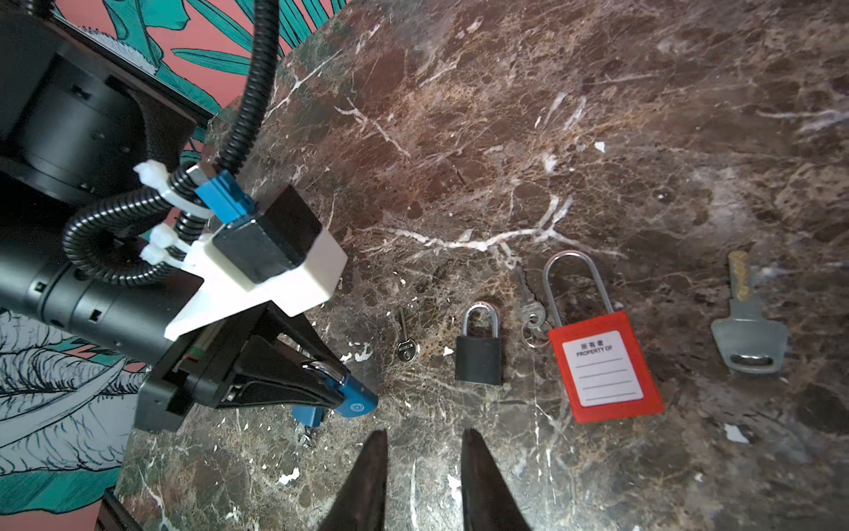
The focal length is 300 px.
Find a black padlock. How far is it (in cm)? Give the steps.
Position in the image: (476, 358)
Edge pixels: (456, 343), (501, 343)
Size in the image = 501 - 456 = 45 px
Actual size: about 3.0 cm
Depth = focal length * actual size / size in the image = 300 * 3.0 / 45 = 20.0 cm
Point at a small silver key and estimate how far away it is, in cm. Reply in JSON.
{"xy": [408, 349], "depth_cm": 24.0}
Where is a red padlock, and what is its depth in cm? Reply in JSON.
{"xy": [611, 390], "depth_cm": 14.4}
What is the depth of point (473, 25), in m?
0.279
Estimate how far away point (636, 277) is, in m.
0.166
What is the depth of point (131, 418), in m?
0.566
